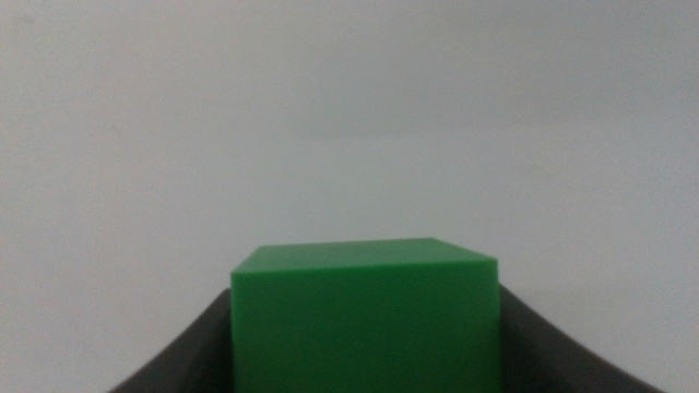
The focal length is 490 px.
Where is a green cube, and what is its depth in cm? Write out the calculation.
Pixel: (365, 316)
Edge pixels: (231, 320), (498, 314)
Apparent span = sqrt((498 - 231)**2 + (320 - 314)**2) = 267 px
Physical span ~ 5.3 cm
Depth = focal length * physical span / apparent span = 490 * 5.3 / 267 = 9.7 cm
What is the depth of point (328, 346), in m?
0.10
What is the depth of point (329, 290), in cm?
9.9
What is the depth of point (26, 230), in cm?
23.8
